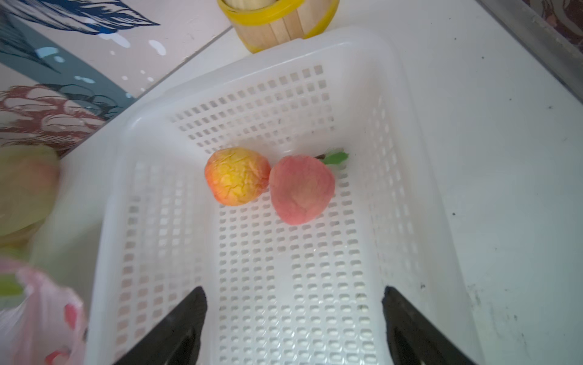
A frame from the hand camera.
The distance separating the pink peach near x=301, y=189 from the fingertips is 98 mm.
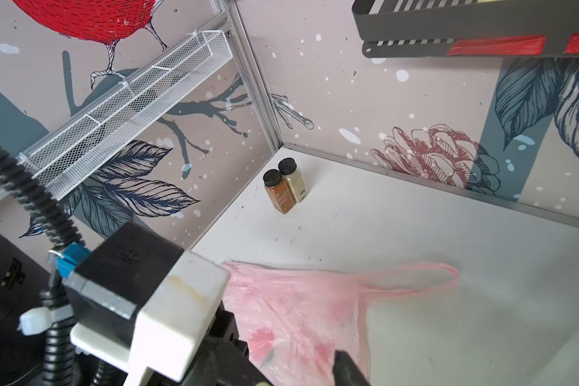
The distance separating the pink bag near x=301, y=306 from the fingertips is 444 mm.
